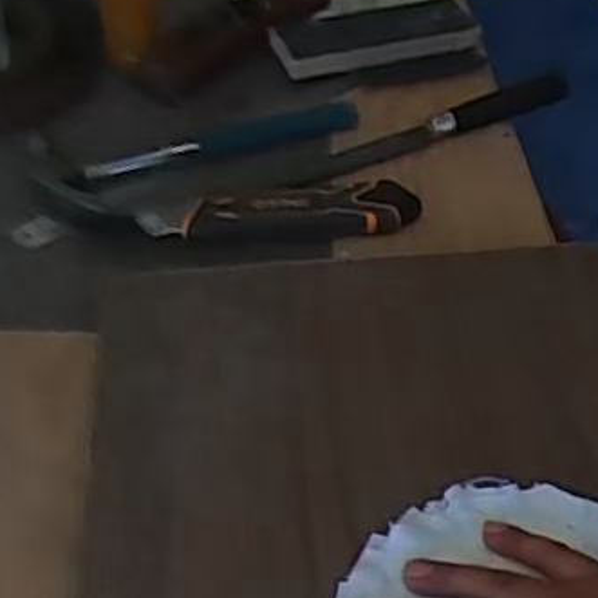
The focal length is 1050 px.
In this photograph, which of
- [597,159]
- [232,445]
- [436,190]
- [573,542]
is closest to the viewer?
[573,542]

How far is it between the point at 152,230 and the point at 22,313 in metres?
0.104

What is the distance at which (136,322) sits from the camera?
2.182 ft

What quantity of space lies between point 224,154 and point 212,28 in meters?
0.133

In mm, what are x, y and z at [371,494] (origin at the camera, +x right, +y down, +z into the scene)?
(39, 106, 573)

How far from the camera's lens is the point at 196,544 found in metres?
0.547

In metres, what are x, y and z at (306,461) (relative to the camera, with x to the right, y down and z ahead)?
(0.004, 0.091, 0.591)

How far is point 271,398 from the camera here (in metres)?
0.618

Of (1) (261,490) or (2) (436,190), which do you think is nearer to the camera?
(1) (261,490)

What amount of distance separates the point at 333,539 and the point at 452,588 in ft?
0.237

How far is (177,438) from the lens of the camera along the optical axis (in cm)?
60.0

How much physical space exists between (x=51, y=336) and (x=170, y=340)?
82 millimetres

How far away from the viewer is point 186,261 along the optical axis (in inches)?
28.12

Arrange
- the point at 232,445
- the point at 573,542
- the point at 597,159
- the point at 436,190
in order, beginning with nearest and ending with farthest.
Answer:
1. the point at 573,542
2. the point at 232,445
3. the point at 436,190
4. the point at 597,159

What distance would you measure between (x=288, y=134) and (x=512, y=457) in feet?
1.243

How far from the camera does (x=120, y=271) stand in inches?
27.85

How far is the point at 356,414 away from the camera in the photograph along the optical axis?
606mm

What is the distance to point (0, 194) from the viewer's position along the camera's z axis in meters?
0.766

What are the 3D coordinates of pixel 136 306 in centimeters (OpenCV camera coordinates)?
(-10.3, 0.4, 67.5)

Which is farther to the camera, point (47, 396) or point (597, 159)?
point (597, 159)

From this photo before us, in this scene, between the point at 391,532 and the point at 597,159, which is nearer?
the point at 391,532

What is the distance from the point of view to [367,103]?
851mm

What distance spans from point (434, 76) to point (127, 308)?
36.2 cm
